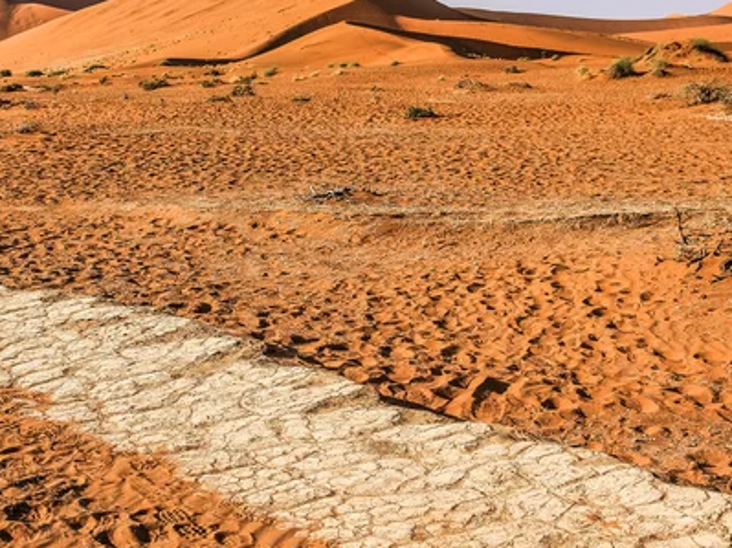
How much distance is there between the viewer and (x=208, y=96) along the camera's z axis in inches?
945

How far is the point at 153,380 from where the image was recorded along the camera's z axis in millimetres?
6084

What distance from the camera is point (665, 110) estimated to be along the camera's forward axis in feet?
63.1

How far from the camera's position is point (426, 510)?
4.38 metres

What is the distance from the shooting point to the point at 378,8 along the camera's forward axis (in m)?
46.8

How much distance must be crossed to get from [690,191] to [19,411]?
8.99m

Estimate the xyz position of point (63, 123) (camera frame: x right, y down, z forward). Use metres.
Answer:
(-6.47, -3.21, 19.54)

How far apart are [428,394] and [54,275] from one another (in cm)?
430

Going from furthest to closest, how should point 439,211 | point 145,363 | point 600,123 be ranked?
point 600,123, point 439,211, point 145,363

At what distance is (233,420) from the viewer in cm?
546

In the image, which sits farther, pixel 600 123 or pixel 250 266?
pixel 600 123

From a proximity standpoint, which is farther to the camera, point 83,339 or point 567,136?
point 567,136

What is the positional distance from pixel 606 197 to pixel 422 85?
14.5m

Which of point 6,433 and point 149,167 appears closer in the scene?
point 6,433

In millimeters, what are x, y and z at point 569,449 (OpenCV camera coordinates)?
(1067, 924, 5017)

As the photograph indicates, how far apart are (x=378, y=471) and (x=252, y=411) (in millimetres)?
1095

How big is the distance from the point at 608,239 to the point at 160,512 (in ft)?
20.7

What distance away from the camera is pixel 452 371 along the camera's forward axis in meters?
6.41

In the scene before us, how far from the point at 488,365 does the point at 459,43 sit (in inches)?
1361

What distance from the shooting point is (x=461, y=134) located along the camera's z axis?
17.3 meters

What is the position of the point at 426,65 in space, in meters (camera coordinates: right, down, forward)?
(1.95, -6.75, 30.03)

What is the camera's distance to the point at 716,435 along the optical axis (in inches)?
213

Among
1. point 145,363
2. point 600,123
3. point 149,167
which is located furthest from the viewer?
point 600,123
